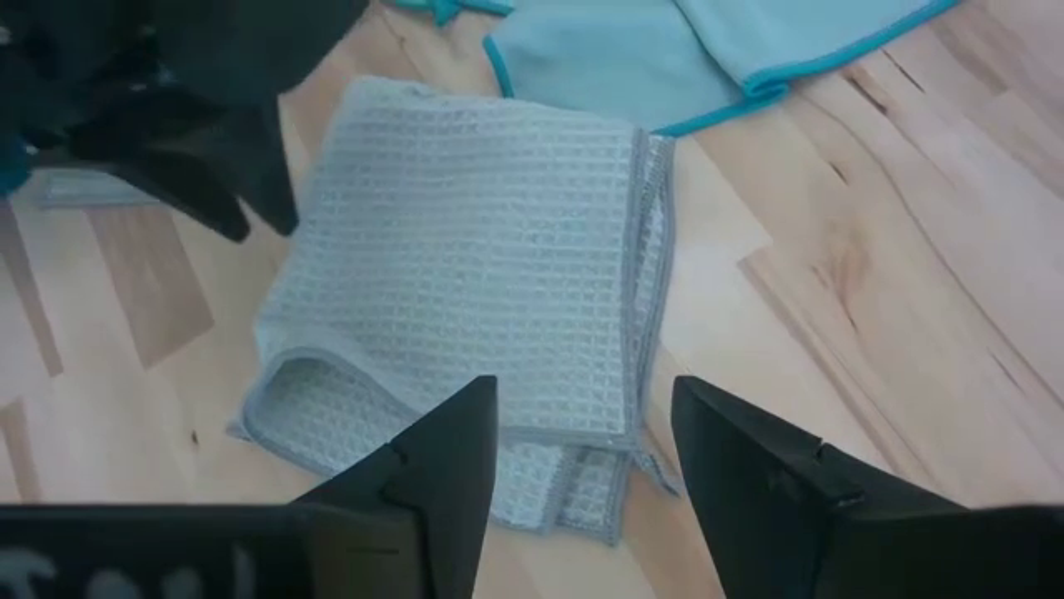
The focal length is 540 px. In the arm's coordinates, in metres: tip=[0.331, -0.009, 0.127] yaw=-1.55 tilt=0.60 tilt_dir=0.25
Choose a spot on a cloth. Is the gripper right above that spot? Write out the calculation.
Cloth: at (477, 263)
Spot straight below the gripper: (605, 413)
Gap right in the picture: about -0.058 m
Gap up in the picture: about 0.069 m
Picture right, in the arm's axes = (cos(yaw), sin(yaw)) = (cos(-1.55), sin(-1.55)) = (0.021, -1.000)
Picture up, in the arm's axes = (-sin(yaw), cos(yaw)) = (1.000, 0.021)
Move = gap right * picture right + gap up * picture up = -0.058 * (0.021, -1.000) + 0.069 * (1.000, 0.021) = (0.068, 0.059) m
Goal = tip + move = (0.331, -0.009) + (0.068, 0.059) = (0.399, 0.050) m
Distance to move = sqrt(0.068^2 + 0.059^2) = 0.090 m
Lined up (within 0.02 m)? 0.090 >= 0.02, so no
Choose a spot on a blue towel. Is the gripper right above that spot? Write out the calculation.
Blue towel: at (674, 65)
Spot straight below the gripper: (605, 413)
Gap right in the picture: about 0.041 m
Gap up in the picture: about 0.174 m
Picture right, in the arm's axes = (cos(yaw), sin(yaw)) = (cos(-1.55), sin(-1.55)) = (0.021, -1.000)
Picture up, in the arm's axes = (-sin(yaw), cos(yaw)) = (1.000, 0.021)
Move = gap right * picture right + gap up * picture up = 0.041 * (0.021, -1.000) + 0.174 * (1.000, 0.021) = (0.175, -0.037) m
Goal = tip + move = (0.331, -0.009) + (0.175, -0.037) = (0.506, -0.046) m
Distance to move = sqrt(0.175^2 + (-0.037)^2) = 0.179 m
Lined up (within 0.02 m)? 0.179 >= 0.02, so no
